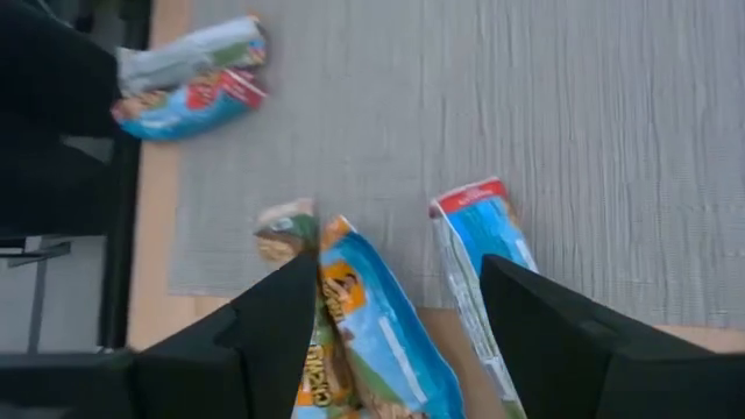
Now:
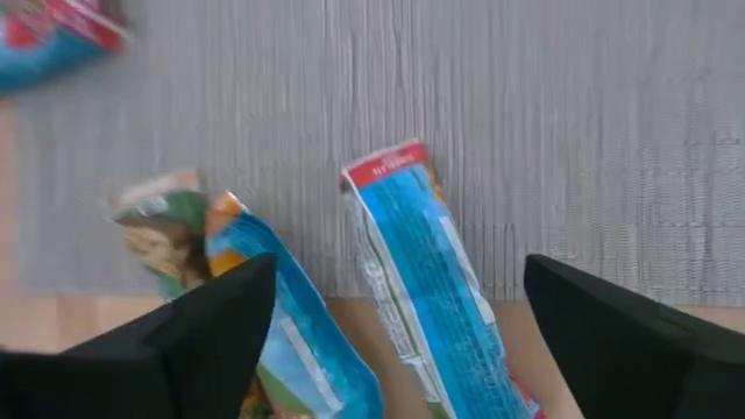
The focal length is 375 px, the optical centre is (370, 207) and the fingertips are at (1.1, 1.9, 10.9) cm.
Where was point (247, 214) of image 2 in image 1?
[354, 233]
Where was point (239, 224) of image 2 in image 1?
[347, 241]
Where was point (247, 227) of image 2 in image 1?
[353, 244]
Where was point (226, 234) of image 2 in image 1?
[337, 248]
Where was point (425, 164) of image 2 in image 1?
[502, 197]
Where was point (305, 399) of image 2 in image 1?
[396, 389]
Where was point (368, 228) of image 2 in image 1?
[454, 246]
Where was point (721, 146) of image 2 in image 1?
out of view
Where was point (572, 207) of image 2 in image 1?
[634, 234]
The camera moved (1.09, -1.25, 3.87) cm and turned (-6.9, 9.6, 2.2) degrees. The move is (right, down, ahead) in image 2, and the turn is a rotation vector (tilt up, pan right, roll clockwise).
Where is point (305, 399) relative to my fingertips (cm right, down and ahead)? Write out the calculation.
Match in image 1: (396, 389)
Lens distortion: small
Without the rotation = (396, 389) rotated by (6.9, -9.6, -2.2) degrees = (339, 336)
Parallax in y = 336 - 399 = -63 px
Pixels from centre = 336 - 207 = 129 px
Depth = (focal length × move down - pixels from centre × move ahead) / parallax = (375 × (-1.25) - 129 × 3.87) / (-63) = (-468.75 - 499.23) / (-63) = -967.98 / (-63) = 15.4 cm
Right of the camera = (x - centre x) × depth / focal length = (305 - 370) × 15.4 / 375 = -2.7 cm
Down from the camera = (y - centre y) × depth / focal length = (399 - 207) × 15.4 / 375 = 7.9 cm
Offset = (right, down, depth) - fingertips = (-2.7, 7.9, 15.4) - (1.1, 1.9, 10.9) = (-3.8, 6.0, 4.5) cm
Between the fingers? no
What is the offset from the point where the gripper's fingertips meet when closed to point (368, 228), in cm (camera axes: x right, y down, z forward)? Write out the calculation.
Match in image 1: (454, 246)
Lens distortion: small
Without the rotation = (454, 246) rotated by (6.9, -9.6, -2.2) degrees = (390, 198)
Parallax in y = 198 - 228 = -30 px
Pixels from centre = 198 - 207 = -9 px
Depth = (focal length × move down - pixels from centre × move ahead) / parallax = (375 × (-1.25) - (-9) × 3.87) / (-30) = (-468.75 - (-34.83)) / (-30) = -433.92 / (-30) = 14.5 cm
Right of the camera = (x - centre x) × depth / focal length = (368 - 370) × 14.5 / 375 = -0.1 cm
Down from the camera = (y - centre y) × depth / focal length = (228 - 207) × 14.5 / 375 = 0.8 cm
Offset = (right, down, depth) - fingertips = (-0.1, 0.8, 14.5) - (1.1, 1.9, 10.9) = (-1.2, -1.1, 3.6) cm
Between the fingers? no
